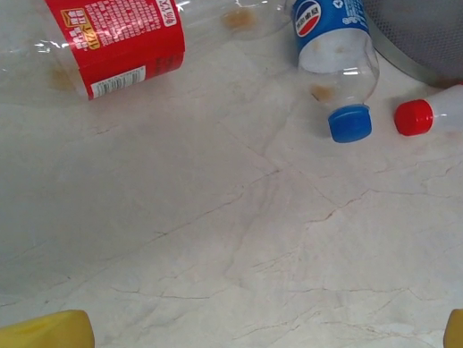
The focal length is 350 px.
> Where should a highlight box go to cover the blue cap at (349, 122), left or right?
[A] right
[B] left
A
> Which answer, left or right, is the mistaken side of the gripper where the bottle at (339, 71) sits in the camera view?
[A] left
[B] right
A
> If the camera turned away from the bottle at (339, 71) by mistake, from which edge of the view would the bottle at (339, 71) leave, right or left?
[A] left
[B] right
B
